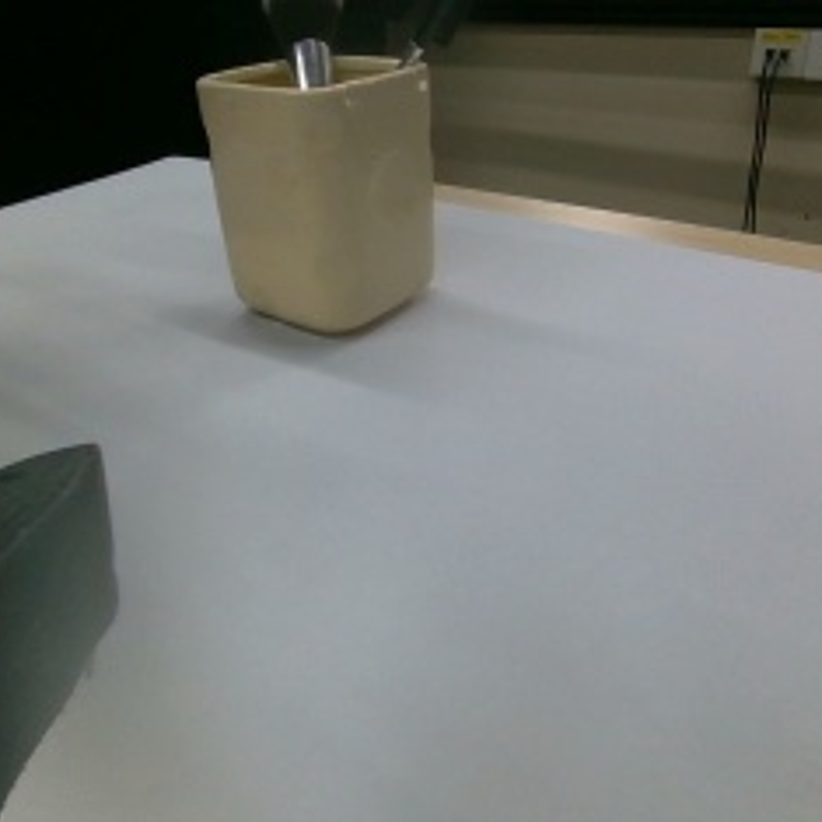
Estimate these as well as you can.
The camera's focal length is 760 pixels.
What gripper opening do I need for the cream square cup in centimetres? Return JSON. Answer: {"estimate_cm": 10}
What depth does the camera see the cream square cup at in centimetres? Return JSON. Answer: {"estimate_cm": 30}
